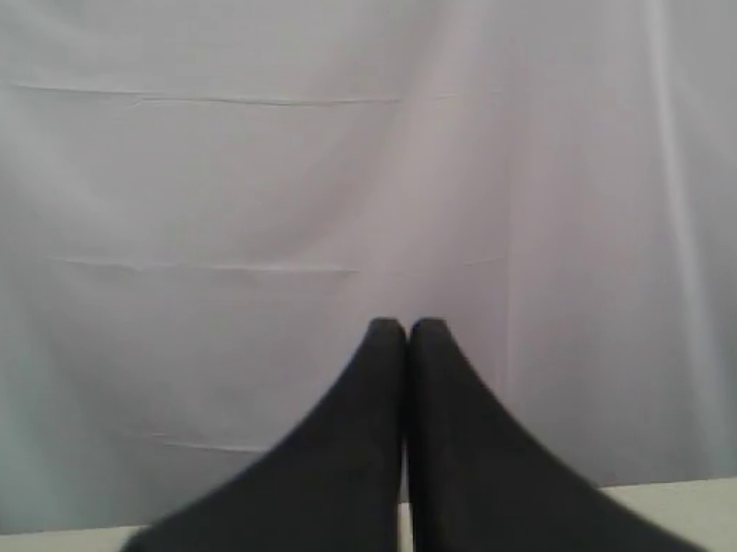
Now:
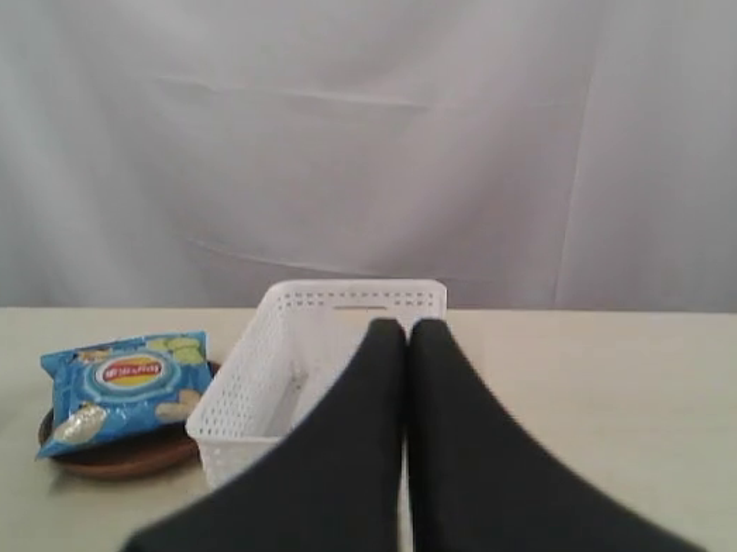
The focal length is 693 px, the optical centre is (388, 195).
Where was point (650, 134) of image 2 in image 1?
[572, 282]
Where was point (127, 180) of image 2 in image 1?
[45, 374]
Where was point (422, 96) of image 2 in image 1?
[350, 261]
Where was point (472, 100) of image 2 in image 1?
[400, 261]
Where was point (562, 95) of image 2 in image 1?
[485, 250]
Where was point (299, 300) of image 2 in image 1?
hidden
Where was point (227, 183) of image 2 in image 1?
[154, 366]
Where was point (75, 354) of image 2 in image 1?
out of view
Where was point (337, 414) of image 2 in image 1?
on the gripper
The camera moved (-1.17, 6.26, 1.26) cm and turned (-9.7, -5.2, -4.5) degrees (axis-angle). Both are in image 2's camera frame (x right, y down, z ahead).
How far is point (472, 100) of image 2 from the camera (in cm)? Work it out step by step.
In image 1: (400, 261)
Lens distortion: small
With the camera's turn undone = (400, 261) rotated by (9.7, 5.2, 4.5) degrees = (463, 147)
Disparity in y = 147 - 100 = 47 px
Pixels from centre = 147 - 195 = -48 px
Depth = (focal length * move down - pixels from centre * move ahead) / disparity = (693 * 6.26 - (-48) * 1.26) / 47 = (4338.18 - (-60.48)) / 47 = 4398.66 / 47 = 93.6 cm
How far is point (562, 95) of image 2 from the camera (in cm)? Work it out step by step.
In image 1: (485, 250)
Lens distortion: small
With the camera's turn undone = (485, 250) rotated by (9.7, 5.2, 4.5) degrees = (550, 142)
Disparity in y = 142 - 95 = 47 px
Pixels from centre = 142 - 195 = -53 px
Depth = (focal length * move down - pixels from centre * move ahead) / disparity = (693 * 6.26 - (-53) * 1.26) / 47 = (4338.18 - (-66.78)) / 47 = 4404.96 / 47 = 93.7 cm
